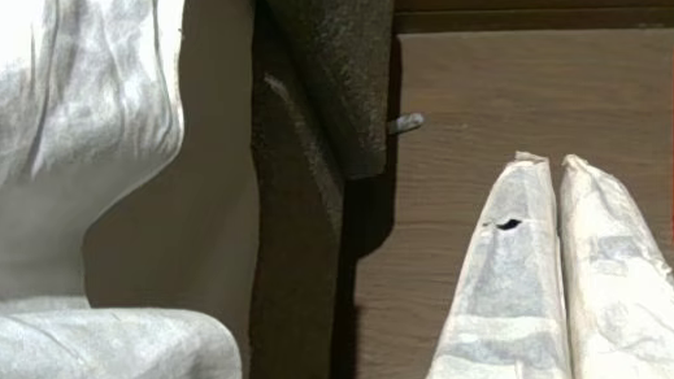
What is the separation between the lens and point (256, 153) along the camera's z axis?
1.547 feet

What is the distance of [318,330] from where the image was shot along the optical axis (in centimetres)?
59.7

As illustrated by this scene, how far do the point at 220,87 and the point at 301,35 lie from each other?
11.2cm

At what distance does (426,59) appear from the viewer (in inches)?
35.35

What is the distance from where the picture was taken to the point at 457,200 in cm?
80.9

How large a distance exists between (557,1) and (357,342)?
403 millimetres

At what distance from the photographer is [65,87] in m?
0.228

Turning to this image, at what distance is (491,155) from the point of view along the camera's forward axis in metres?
0.827

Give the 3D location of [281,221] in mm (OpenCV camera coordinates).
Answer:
(-31, 19, 505)

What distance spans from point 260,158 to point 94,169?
9.46 inches

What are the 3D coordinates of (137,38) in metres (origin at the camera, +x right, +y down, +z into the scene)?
(-0.056, -0.043, 0.256)

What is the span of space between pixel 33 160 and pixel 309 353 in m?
0.374

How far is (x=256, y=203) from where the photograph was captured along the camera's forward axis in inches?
17.45

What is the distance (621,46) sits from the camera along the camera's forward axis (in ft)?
2.831

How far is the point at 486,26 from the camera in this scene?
895mm

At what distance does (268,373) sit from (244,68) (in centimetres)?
16.7

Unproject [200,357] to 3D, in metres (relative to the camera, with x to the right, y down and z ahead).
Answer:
(-0.035, 0.044, 0.227)

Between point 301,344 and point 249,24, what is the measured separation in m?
0.203
